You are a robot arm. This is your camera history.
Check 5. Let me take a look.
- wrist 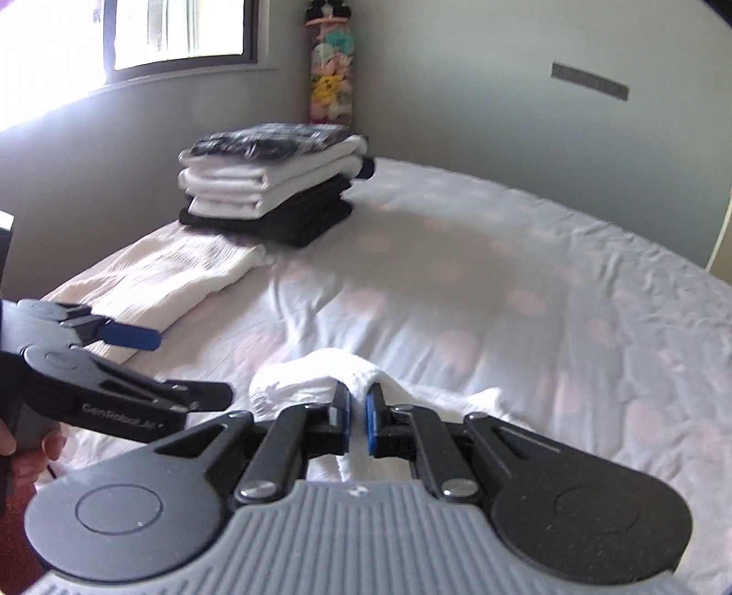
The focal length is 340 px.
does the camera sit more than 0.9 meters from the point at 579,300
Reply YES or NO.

NO.

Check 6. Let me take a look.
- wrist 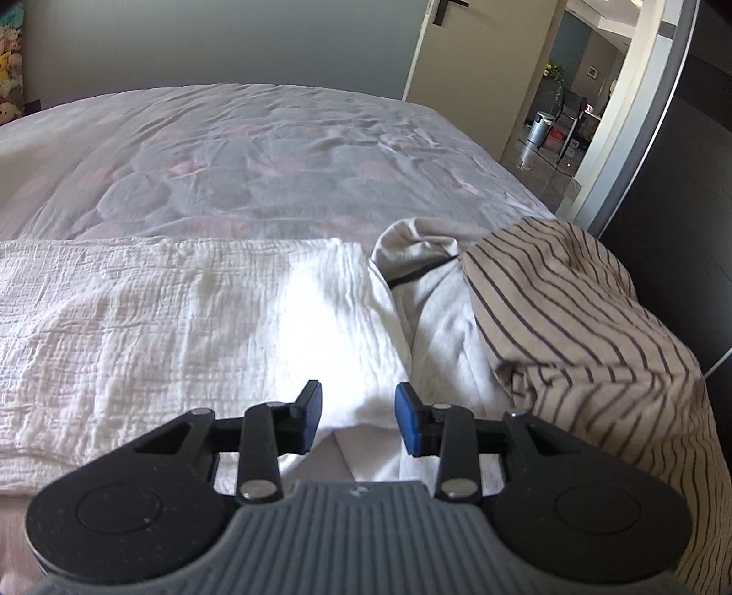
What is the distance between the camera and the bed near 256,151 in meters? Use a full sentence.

The bed near 256,151 has a depth from the camera of 0.49 meters.

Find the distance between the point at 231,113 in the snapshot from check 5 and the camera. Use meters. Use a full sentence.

The point at 231,113 in the snapshot from check 5 lies at roughly 1.47 meters from the camera.

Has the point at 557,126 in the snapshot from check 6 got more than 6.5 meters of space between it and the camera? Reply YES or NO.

NO.

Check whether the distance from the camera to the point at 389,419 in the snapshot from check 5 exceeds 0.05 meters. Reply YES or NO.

YES.

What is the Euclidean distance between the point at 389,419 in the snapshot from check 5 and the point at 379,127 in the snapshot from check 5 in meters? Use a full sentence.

The real-world distance between the point at 389,419 in the snapshot from check 5 and the point at 379,127 in the snapshot from check 5 is approximately 2.15 meters.

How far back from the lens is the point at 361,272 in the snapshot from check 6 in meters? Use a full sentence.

The depth of the point at 361,272 in the snapshot from check 6 is 0.28 meters.

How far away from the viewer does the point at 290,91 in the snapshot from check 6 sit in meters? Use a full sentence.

The distance between the camera and the point at 290,91 in the snapshot from check 6 comes out to 0.84 meters.

